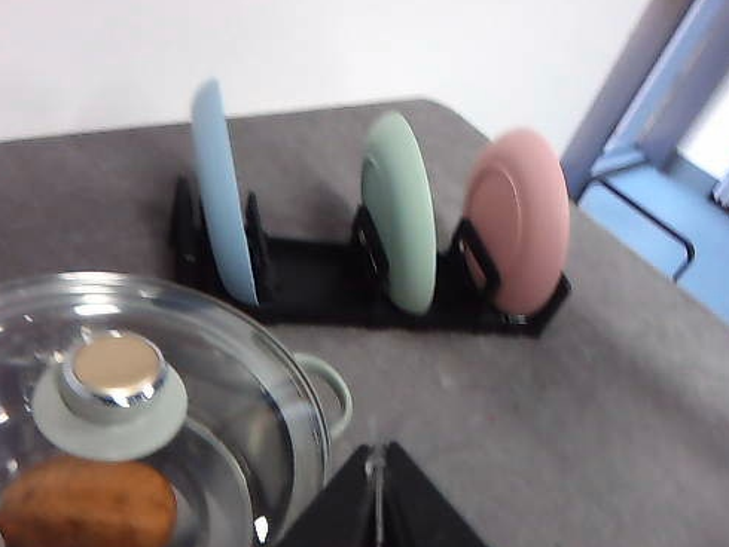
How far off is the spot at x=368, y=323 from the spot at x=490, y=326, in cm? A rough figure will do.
14 cm
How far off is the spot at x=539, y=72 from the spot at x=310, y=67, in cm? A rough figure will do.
67 cm
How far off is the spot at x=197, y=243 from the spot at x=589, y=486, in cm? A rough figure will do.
43 cm
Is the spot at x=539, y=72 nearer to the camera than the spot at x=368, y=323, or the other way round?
the spot at x=368, y=323
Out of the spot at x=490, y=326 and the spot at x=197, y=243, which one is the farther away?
the spot at x=490, y=326
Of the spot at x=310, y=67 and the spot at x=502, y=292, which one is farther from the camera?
the spot at x=310, y=67
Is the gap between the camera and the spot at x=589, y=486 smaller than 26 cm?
nope
